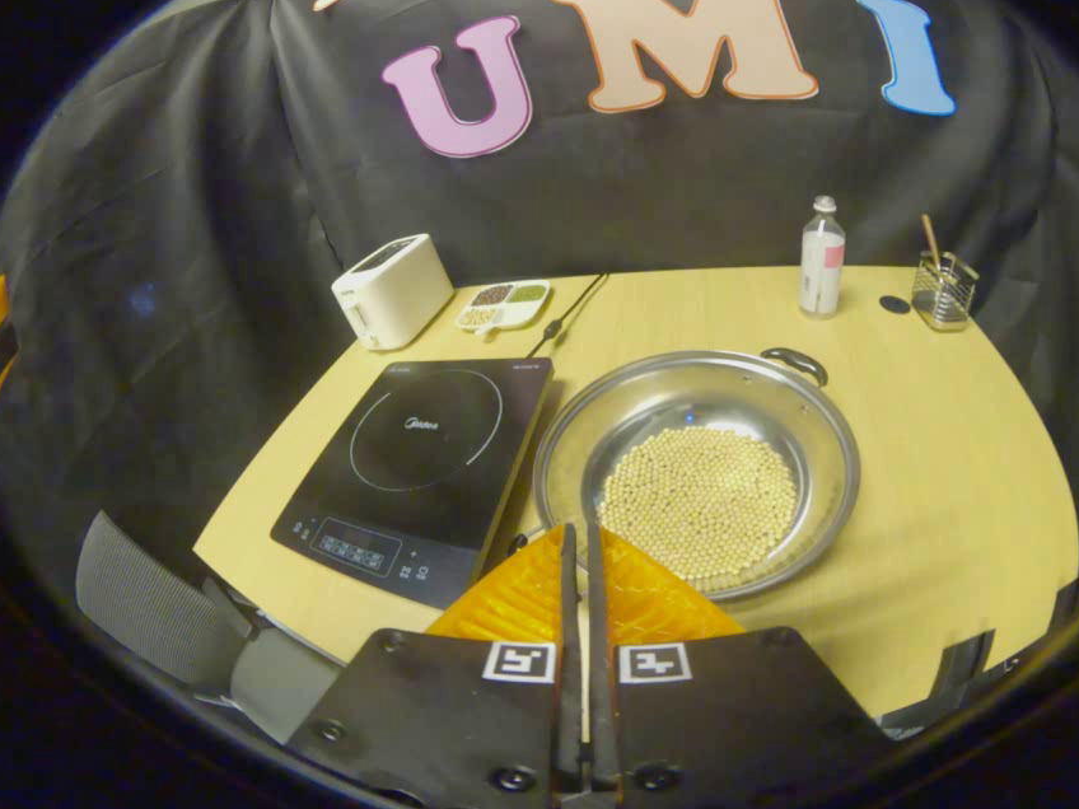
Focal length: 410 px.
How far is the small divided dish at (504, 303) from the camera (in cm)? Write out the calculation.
Actual size ≈ 15.7 cm
Edges: (459, 315), (546, 300)
Size in pixels = √((546 − 459)² + (315 − 300)²) = 88 px
Distance = focal length × actual size / size in pixels = 410 × 15.7 / 88 = 73.1 cm
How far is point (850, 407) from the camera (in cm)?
39.2
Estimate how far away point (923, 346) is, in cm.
42.8
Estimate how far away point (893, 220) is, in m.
0.532
